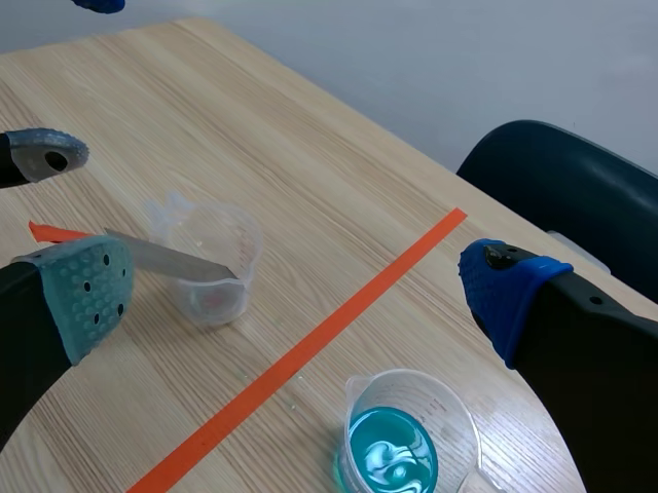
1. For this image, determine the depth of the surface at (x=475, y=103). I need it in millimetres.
The surface at (x=475, y=103) sits about 1034 mm away.
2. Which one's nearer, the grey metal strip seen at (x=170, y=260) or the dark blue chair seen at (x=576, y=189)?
The grey metal strip is closer.
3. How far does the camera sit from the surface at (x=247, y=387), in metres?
The surface at (x=247, y=387) sits about 0.350 m away.
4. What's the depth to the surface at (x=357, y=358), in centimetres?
Close to 38.6 cm.
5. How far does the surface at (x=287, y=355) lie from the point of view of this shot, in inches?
14.8 in.
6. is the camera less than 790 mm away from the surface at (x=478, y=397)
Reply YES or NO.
YES
